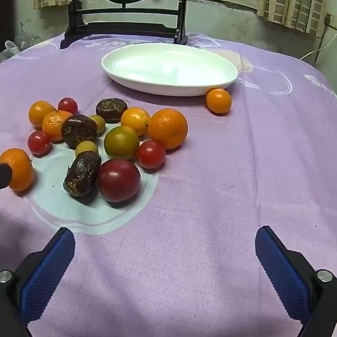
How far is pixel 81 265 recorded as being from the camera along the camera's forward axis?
156 mm

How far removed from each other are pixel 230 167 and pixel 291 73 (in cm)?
41.5

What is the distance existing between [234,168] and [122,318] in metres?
0.187

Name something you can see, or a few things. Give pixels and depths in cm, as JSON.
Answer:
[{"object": "dark red tomato", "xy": [119, 180], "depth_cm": 18.2}]

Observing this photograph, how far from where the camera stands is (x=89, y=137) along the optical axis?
238 millimetres

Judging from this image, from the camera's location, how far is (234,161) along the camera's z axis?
9.92 inches

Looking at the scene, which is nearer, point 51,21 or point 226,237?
point 226,237

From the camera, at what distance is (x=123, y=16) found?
106.0 centimetres

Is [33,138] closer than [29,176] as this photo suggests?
No

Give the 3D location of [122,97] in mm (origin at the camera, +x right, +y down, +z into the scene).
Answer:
(-73, -112, 336)

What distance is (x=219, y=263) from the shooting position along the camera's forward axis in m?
0.166

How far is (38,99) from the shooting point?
32.4cm

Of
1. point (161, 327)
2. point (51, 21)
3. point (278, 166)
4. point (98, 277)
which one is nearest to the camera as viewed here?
point (161, 327)

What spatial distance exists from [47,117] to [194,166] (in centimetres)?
18.8

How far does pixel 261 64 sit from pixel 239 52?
0.264 feet

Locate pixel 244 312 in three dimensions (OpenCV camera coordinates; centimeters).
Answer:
(5.7, 10.8, 13.6)

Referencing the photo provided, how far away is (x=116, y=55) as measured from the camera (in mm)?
417

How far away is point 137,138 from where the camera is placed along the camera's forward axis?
0.227 m
